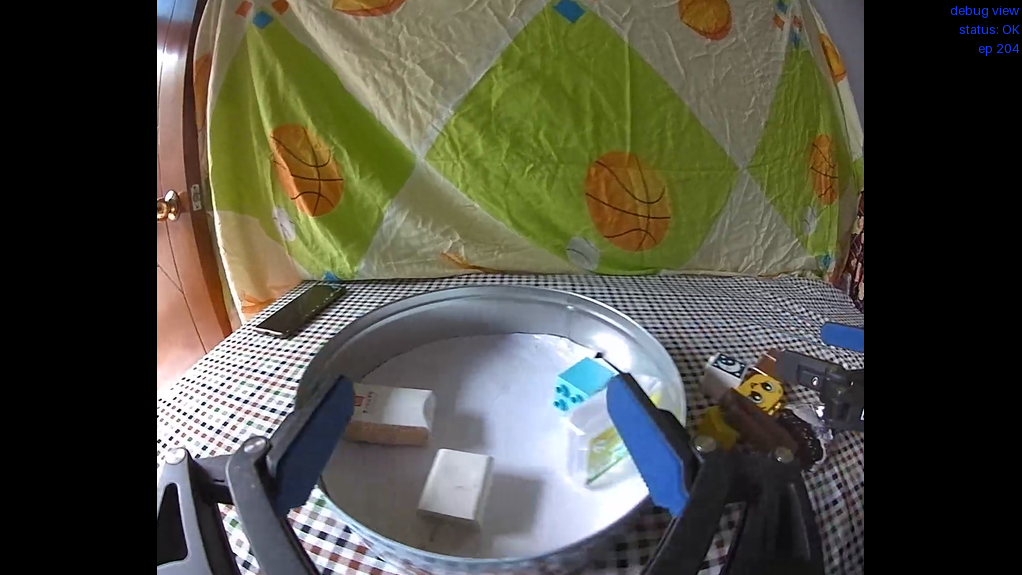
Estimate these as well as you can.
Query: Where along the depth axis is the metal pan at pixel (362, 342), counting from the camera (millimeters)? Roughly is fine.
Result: 263 millimetres
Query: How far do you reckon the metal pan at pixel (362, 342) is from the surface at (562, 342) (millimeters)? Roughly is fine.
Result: 196 millimetres
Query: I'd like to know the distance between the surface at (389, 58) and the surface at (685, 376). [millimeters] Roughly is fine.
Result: 560 millimetres
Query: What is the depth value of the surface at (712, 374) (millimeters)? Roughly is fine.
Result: 253 millimetres
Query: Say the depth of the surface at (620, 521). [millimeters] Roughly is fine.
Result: 105 millimetres
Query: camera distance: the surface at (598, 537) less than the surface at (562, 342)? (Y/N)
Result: Y
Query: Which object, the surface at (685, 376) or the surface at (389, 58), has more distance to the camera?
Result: the surface at (389, 58)
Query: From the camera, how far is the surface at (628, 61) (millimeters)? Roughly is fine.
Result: 378 millimetres
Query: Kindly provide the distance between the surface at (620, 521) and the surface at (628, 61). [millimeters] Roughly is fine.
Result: 534 millimetres
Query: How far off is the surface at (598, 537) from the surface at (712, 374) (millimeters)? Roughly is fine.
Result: 216 millimetres
